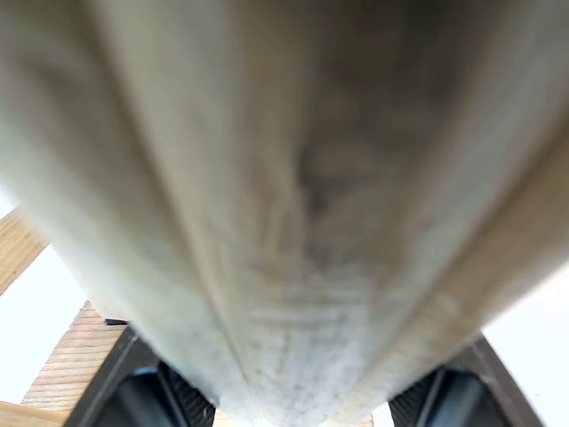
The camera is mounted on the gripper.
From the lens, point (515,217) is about 4.2 centimeters away.
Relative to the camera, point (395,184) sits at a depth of 4.3 centimeters.
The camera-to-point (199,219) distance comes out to 4.9 centimeters.
